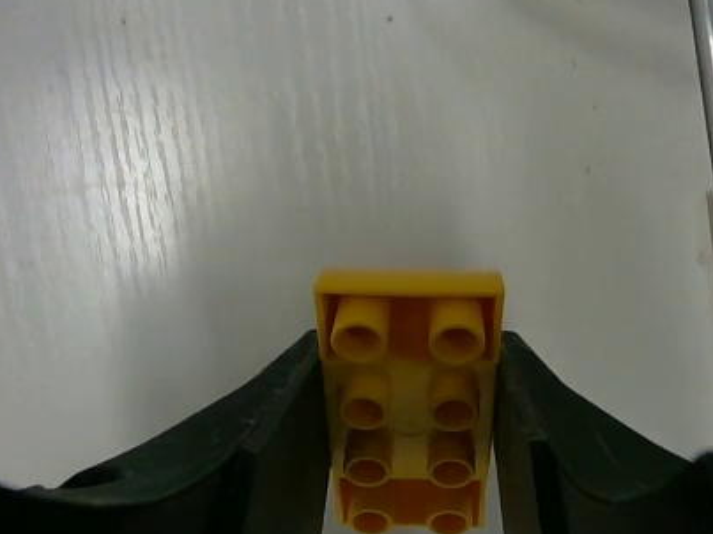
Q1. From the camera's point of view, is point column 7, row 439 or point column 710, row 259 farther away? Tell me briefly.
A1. The more distant is point column 710, row 259.

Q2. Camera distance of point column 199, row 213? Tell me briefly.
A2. Approximately 16.0 centimeters.

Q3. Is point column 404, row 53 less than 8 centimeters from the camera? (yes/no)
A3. No.

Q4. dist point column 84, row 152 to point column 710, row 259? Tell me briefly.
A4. I get 15.9 centimeters.

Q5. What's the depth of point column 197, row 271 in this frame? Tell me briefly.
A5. It's about 16.0 centimeters away.

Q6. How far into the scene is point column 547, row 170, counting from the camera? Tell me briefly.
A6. That's 17.3 centimeters.

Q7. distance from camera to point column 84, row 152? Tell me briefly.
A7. That's 15.6 centimeters.

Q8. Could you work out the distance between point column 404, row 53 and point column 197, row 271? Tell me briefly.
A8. roughly 7.0 centimeters

